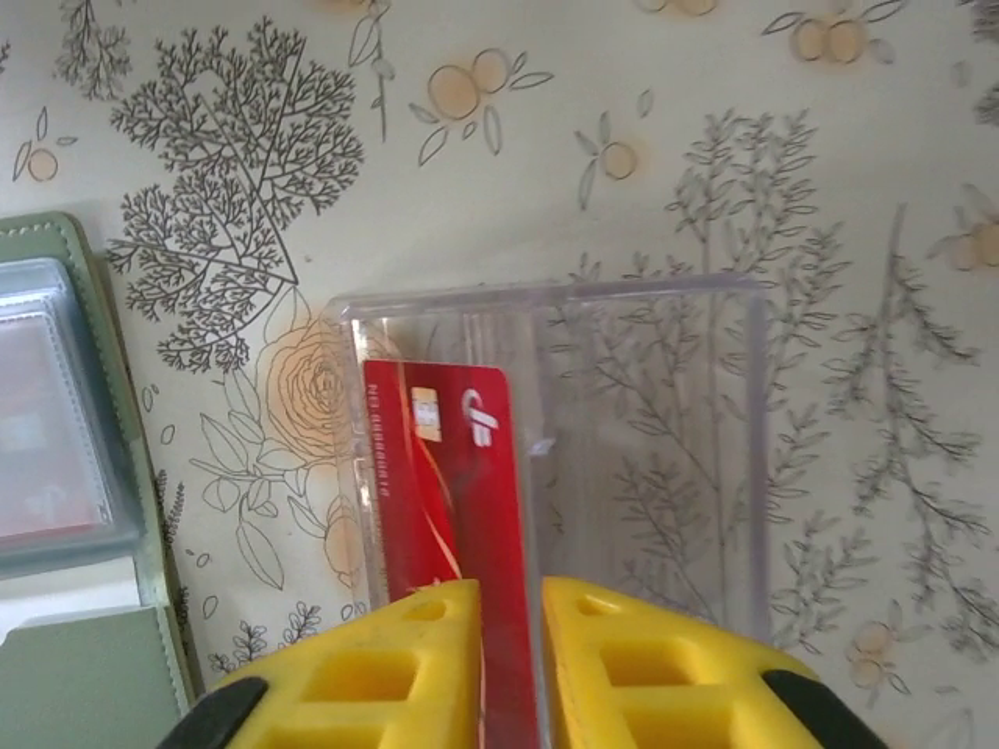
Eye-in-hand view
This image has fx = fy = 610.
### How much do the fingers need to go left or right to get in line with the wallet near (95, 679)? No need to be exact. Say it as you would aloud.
left: eleven centimetres

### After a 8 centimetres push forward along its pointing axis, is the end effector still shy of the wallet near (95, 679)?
no

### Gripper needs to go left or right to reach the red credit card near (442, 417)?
left

